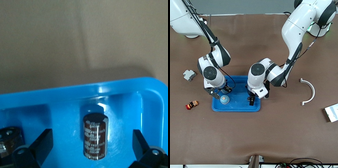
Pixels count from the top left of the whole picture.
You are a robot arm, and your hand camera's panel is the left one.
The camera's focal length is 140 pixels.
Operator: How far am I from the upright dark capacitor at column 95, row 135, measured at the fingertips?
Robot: About 0.8 inches
